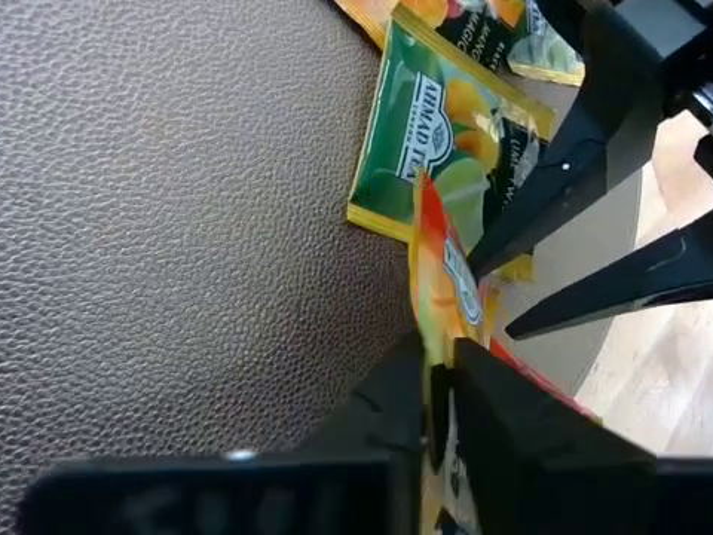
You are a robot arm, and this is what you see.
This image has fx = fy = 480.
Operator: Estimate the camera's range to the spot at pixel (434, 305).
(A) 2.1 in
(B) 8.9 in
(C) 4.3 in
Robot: (C)
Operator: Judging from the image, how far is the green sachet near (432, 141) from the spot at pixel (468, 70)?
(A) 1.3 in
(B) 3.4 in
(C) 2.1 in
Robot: (A)
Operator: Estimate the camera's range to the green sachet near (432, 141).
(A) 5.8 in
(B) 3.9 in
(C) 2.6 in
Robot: (A)
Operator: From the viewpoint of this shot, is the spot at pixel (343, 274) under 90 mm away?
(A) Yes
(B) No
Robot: (B)
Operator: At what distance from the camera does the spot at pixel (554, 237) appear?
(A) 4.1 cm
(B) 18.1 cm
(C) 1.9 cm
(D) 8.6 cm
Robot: (B)
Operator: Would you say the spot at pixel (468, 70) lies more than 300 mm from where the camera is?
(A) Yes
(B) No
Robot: (B)
